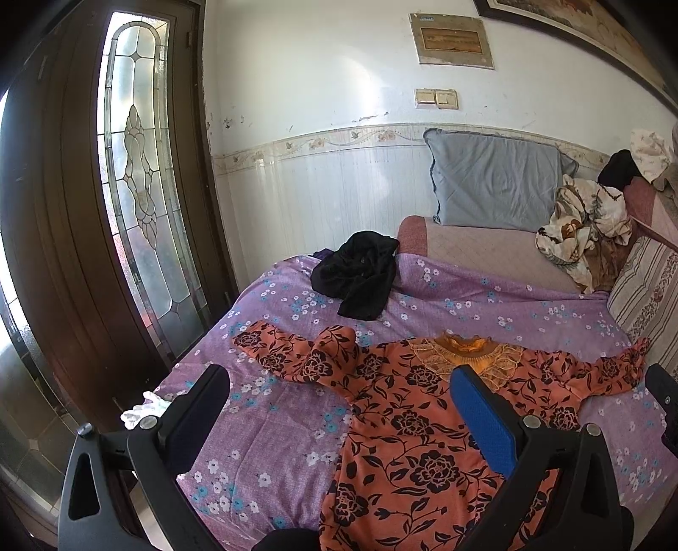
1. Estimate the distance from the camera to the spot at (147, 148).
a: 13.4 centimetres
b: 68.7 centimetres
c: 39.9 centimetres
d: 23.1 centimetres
b
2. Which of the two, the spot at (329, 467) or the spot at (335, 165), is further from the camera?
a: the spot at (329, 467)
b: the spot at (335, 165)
b
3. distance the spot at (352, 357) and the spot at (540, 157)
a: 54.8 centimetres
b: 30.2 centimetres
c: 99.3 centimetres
c
